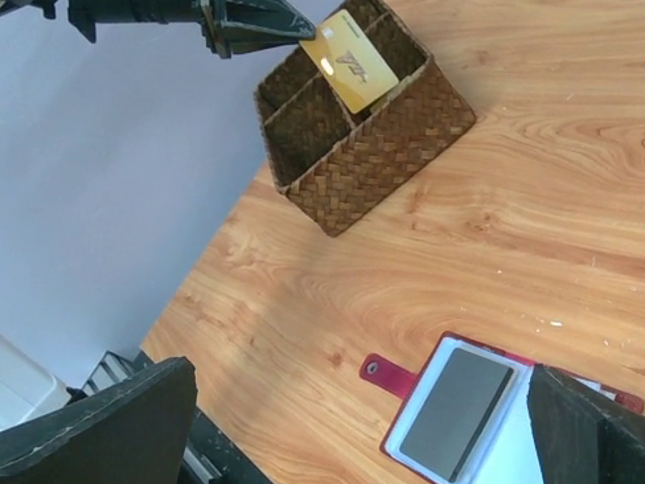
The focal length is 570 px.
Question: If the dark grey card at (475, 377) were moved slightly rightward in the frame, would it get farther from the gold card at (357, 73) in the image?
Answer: yes

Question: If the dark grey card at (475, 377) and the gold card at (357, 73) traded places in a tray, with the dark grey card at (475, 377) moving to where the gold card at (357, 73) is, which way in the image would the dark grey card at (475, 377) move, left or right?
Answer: left

